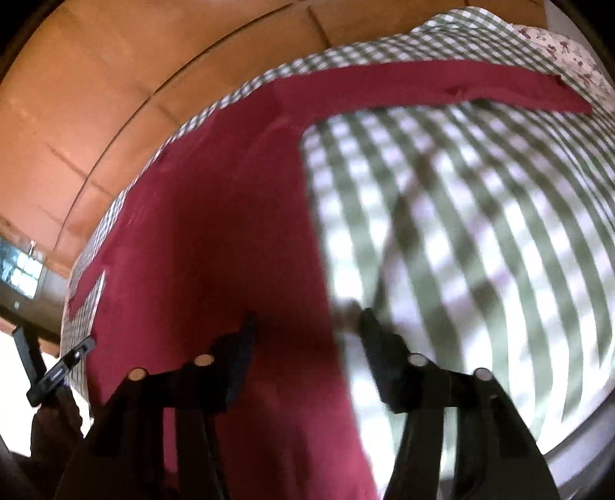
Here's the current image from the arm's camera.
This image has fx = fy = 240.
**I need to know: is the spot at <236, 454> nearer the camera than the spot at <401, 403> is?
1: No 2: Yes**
1

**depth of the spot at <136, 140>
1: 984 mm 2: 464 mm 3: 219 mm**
2

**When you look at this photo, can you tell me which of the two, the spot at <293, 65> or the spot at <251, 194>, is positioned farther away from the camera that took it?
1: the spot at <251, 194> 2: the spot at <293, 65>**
2

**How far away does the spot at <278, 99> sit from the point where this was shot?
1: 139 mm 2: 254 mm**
2

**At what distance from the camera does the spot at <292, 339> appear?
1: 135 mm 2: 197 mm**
1

